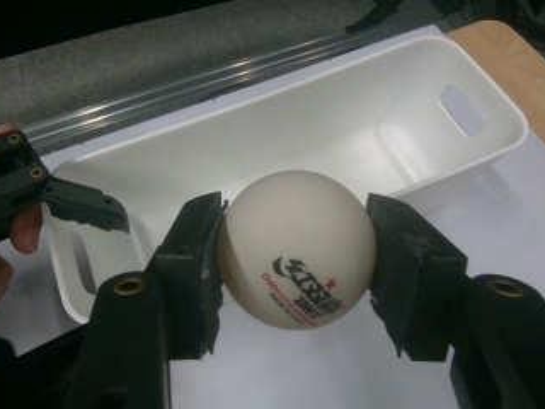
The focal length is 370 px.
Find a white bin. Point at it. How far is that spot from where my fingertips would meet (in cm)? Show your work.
Where the fingertips would meet: pixel (285, 225), depth ≈ 11.2 cm
White bin: pixel (390, 123), depth ≈ 32.3 cm
Ahead = object depth − fingertip depth = 32.3 − 11.2 = 21.1 cm
Right of the fingertips ≈ 10.8 cm
Down from the fingertips ≈ -7.7 cm
Straight-line distance = √(ahead² + right² + down²) = √(21.1² + 10.8² + (-7.7)²) = 24.9 cm
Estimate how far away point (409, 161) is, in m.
0.313
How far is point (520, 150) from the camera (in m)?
0.323
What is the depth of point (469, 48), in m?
0.401
